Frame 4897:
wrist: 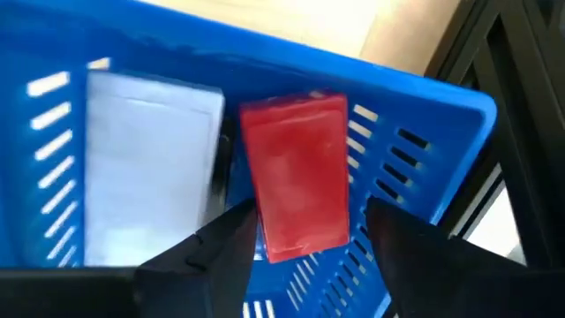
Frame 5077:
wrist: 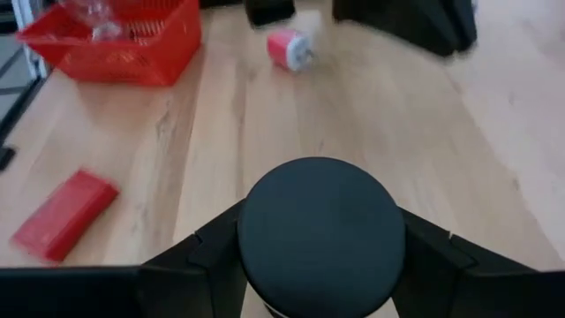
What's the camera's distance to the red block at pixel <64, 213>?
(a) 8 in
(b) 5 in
(a) 8 in

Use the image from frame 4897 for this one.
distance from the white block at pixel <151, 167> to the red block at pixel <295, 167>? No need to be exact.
2 in

